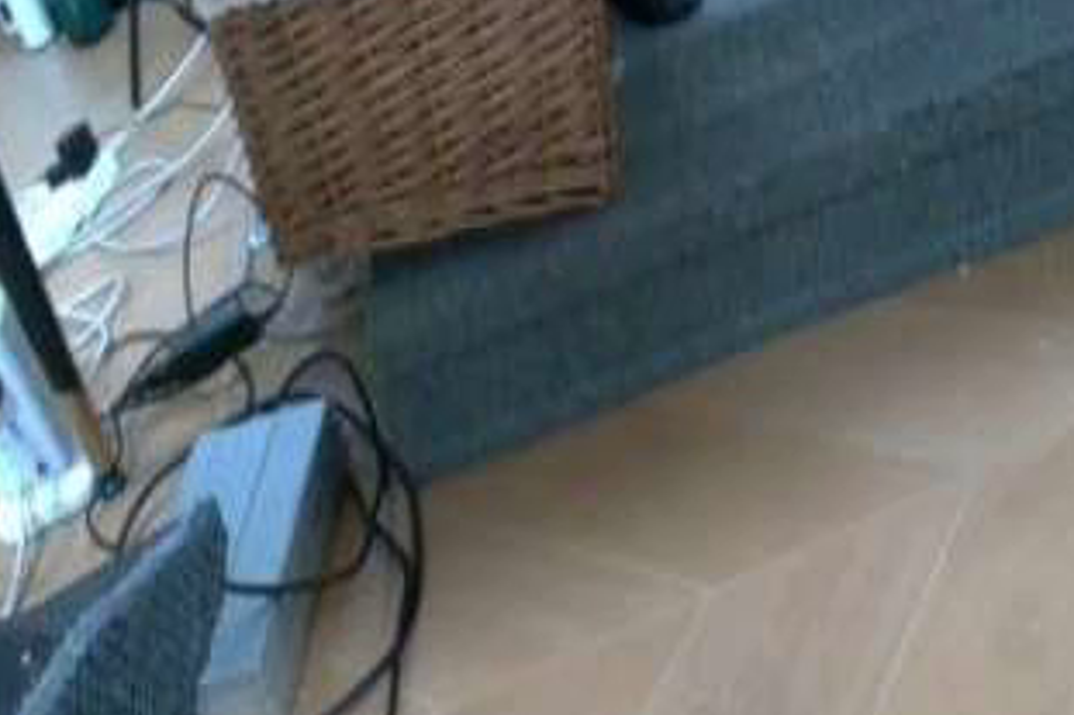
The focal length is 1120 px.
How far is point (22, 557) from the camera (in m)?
1.05
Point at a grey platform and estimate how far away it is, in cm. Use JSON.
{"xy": [899, 94], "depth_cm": 90.0}
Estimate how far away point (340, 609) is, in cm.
87.4
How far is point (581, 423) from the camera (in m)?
0.94
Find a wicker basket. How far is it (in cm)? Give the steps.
Pixel: (426, 77)
Opposite edges: (242, 128), (610, 49)
Apparent span = sqrt((610 - 242)^2 + (128 - 49)^2) = 376 px
Real span ≈ 28.8 cm
Depth = focal length * real span / apparent span = 1120 * 28.8 / 376 = 85.8 cm
